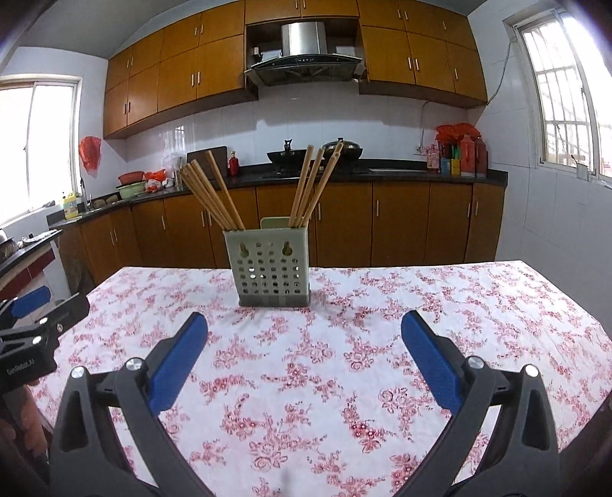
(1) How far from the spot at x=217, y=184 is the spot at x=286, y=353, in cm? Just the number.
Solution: 149.3
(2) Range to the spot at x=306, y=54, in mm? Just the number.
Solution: 1193
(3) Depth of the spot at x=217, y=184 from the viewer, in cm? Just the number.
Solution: 153.0
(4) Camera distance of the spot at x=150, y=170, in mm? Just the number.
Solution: 1995
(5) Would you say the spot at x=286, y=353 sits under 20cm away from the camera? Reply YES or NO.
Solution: NO
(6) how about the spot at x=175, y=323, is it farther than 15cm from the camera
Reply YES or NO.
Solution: YES
